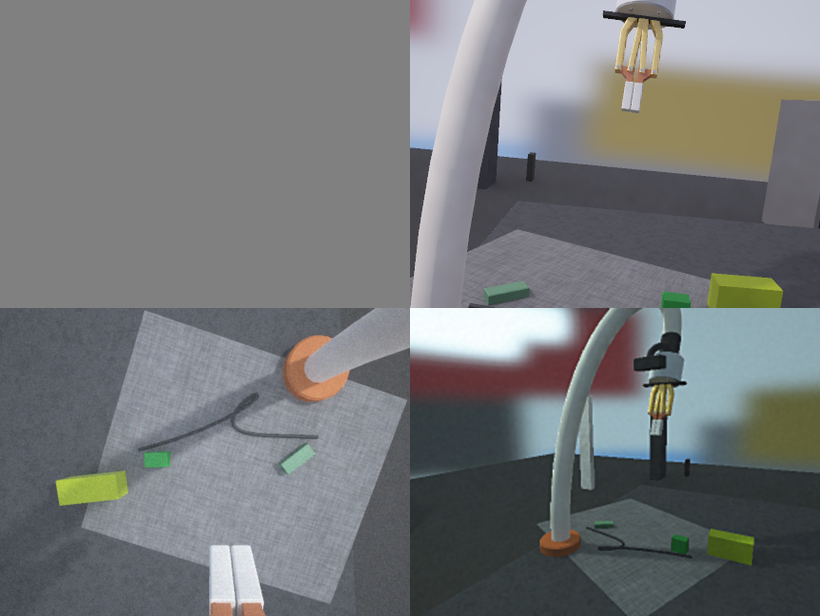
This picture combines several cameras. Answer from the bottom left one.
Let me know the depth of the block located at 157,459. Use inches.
13.4
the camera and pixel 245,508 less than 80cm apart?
yes
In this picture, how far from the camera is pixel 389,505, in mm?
1034
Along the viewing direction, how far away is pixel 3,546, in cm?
38.0
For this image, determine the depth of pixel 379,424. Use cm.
37.2
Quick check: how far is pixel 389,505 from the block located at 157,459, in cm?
111.0
